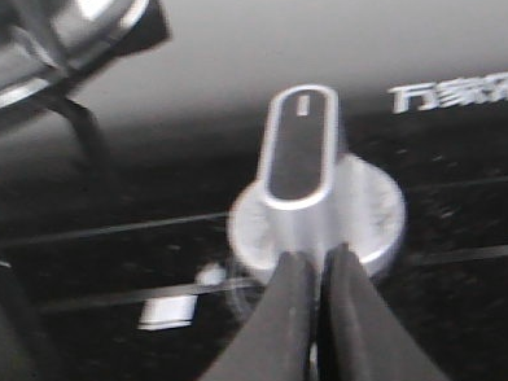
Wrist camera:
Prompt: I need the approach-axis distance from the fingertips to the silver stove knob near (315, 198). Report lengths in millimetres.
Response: 17

